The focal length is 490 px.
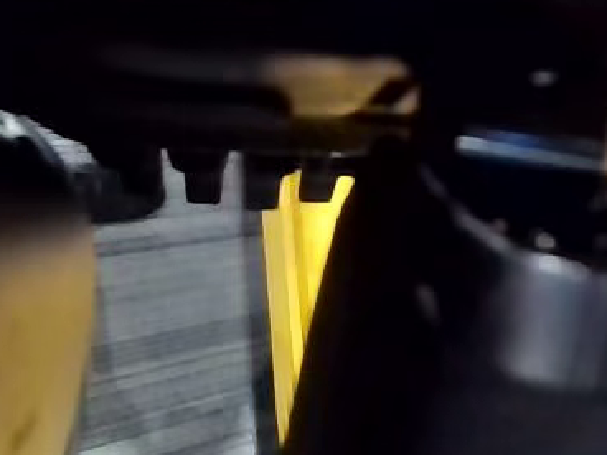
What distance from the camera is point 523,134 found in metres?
0.06

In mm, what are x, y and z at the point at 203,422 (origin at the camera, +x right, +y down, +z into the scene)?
(-133, 259, 652)

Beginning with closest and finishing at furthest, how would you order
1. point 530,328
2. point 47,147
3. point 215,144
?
point 530,328, point 215,144, point 47,147

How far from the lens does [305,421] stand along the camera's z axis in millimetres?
61

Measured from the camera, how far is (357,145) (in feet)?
0.24

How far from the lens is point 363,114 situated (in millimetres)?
65

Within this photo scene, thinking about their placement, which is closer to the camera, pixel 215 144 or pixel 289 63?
pixel 289 63

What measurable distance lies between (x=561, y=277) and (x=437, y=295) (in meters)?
0.01

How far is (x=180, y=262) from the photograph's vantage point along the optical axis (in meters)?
0.61

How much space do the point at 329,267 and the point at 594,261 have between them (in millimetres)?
27

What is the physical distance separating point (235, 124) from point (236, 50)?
1.6cm

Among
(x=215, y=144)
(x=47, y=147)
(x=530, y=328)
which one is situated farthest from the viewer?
(x=47, y=147)

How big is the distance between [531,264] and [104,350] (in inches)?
23.86

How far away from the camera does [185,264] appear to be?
0.61 metres

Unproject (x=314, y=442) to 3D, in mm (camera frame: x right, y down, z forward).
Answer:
(1, 25, 59)

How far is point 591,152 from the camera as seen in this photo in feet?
0.20

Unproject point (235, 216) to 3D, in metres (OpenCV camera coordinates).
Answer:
(-0.090, -0.014, 0.639)

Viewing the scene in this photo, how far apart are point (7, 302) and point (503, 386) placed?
7.0 cm

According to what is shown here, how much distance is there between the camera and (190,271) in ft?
2.02

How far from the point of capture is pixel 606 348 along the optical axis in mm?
49

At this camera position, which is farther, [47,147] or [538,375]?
[47,147]

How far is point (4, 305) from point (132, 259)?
532 millimetres

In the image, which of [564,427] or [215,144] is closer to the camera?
[564,427]
